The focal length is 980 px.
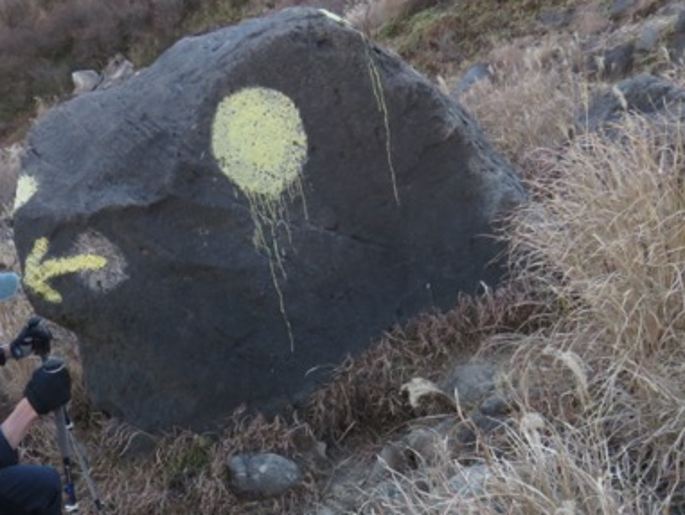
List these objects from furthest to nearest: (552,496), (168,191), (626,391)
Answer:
(168,191) > (626,391) > (552,496)

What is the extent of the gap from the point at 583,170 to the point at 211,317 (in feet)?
5.45

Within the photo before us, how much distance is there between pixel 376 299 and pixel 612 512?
1.89 m

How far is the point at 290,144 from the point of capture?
164 inches

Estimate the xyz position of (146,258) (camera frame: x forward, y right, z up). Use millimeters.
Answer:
(4069, -825, -5)

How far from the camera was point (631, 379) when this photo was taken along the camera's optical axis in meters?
3.39

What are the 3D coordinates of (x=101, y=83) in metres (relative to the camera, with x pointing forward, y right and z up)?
(15.74, -3.89, 2.78)

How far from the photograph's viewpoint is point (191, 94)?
4.12 m

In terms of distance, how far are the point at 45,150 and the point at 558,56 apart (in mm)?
5446

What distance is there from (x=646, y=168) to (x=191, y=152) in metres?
1.79

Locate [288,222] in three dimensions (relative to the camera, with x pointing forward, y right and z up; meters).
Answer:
(4.18, -0.23, 0.15)

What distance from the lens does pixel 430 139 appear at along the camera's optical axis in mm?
4357

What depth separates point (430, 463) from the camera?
12.0ft

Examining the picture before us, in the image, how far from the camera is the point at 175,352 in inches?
164

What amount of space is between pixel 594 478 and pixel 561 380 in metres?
0.89

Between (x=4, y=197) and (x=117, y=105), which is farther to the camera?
(x=4, y=197)

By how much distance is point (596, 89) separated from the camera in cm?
601

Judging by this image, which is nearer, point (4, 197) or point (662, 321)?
point (662, 321)

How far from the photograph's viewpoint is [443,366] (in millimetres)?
4202

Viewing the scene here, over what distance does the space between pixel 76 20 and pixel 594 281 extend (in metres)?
15.9

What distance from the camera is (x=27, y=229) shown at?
4152mm

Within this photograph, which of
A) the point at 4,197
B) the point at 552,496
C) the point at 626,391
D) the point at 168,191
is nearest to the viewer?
the point at 552,496

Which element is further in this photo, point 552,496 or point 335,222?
point 335,222
